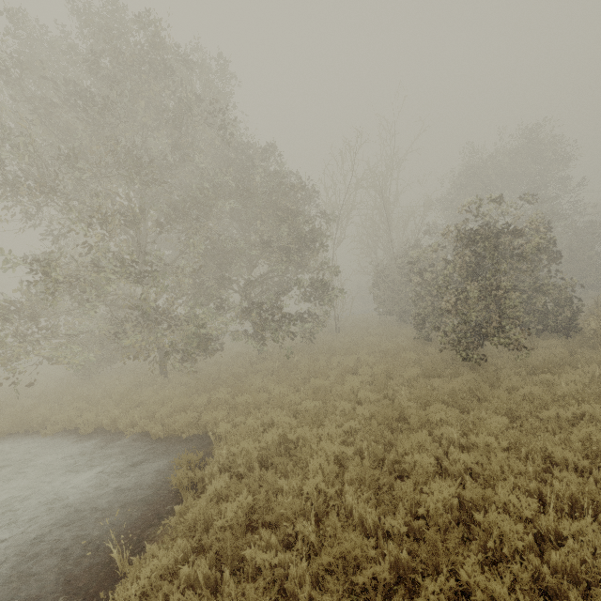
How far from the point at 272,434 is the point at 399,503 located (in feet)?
12.1

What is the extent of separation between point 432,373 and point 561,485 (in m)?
5.58

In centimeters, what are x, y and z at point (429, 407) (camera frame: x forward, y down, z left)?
(784, 278, -337)

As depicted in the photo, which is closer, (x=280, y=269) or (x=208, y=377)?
(x=208, y=377)

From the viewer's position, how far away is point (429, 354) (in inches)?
479

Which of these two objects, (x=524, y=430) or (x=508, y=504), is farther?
(x=524, y=430)

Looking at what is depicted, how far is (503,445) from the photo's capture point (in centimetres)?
547

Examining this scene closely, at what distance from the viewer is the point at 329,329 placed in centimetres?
2195

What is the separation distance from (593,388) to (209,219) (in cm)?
1527

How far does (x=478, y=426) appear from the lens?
5.99 meters

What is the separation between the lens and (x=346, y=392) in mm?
9141

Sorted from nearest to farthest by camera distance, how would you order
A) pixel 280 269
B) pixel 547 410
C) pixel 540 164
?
pixel 547 410, pixel 280 269, pixel 540 164

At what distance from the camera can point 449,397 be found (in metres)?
8.41

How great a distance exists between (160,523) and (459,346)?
9.19 m

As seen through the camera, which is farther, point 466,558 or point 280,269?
point 280,269

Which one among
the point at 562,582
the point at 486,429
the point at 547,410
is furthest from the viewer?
the point at 547,410

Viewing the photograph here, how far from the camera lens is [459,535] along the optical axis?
3.63 metres

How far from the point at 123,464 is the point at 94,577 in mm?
3737

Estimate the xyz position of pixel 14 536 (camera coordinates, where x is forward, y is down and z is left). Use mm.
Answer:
(5617, 4415, 5345)

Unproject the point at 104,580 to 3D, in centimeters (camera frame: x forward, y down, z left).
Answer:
(431, 402, 281)

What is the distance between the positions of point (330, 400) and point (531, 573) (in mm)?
6586

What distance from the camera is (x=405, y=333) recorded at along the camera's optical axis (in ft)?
60.5

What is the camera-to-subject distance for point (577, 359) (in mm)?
9531
